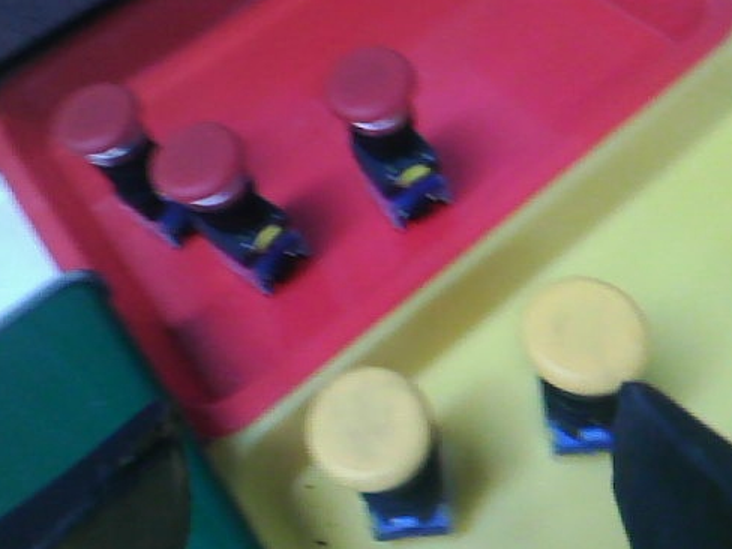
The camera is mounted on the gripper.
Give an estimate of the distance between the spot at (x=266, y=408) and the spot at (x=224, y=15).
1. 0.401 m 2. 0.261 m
2
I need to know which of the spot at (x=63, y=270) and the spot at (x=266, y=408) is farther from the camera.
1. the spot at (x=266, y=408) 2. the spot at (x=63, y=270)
2
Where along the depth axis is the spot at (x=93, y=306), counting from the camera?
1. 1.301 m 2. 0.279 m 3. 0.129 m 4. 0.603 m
2
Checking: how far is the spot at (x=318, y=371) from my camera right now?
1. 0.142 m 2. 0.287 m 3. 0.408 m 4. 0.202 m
2
